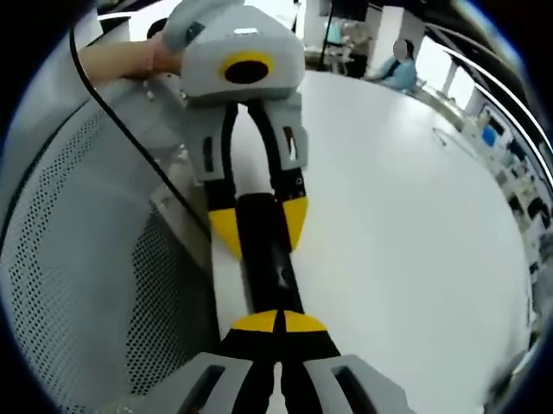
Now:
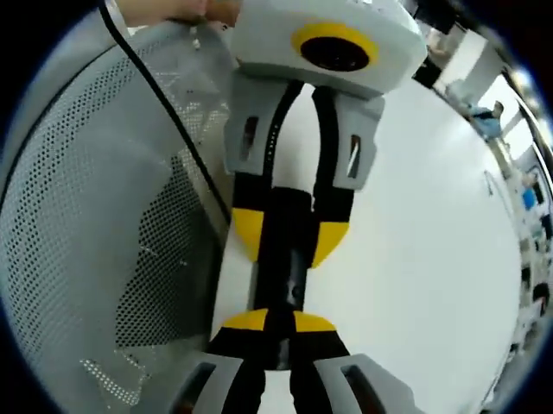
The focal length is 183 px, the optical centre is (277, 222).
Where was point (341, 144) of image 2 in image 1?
[278, 137]
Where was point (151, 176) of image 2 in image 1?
[134, 211]
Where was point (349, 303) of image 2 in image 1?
[341, 273]
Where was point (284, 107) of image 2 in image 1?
[229, 125]
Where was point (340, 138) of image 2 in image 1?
[275, 133]
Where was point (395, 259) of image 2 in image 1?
[370, 224]
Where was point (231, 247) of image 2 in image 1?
[216, 252]
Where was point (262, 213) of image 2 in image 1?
[233, 209]
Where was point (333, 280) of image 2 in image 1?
[318, 257]
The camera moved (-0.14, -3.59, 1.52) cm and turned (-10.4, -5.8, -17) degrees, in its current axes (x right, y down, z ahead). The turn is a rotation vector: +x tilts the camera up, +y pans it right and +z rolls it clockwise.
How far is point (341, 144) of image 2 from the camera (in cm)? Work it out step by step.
In image 1: (278, 137)
Lens distortion: too large to triangulate
Depth ≈ 9.2 cm
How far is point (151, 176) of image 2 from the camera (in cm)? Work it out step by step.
In image 1: (134, 211)
Lens distortion: too large to triangulate
Depth ≈ 13.8 cm
